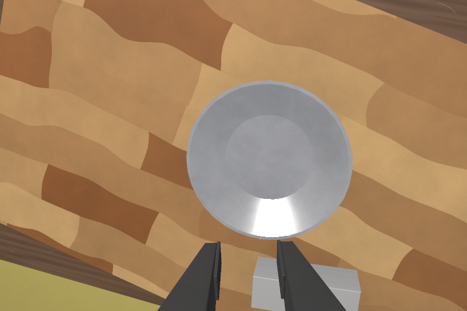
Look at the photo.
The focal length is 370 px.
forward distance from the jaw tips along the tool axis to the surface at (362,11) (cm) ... 22.4
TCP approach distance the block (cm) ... 17.5
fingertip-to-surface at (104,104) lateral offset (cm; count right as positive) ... -14.2
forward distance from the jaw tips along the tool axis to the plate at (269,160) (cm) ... 21.4
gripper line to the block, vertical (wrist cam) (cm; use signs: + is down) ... 17.2
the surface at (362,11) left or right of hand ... right
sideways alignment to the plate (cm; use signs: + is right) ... 2.3
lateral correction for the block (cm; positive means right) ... 8.4
